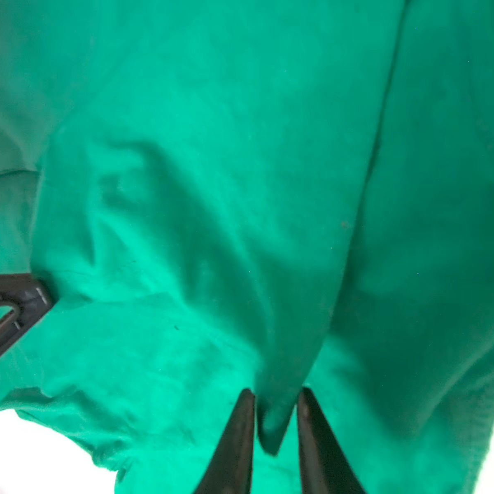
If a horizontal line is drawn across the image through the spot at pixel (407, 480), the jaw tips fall above it.
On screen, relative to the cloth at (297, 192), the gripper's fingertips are lower.
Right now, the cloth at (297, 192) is 7.0 centimeters from the gripper tips.
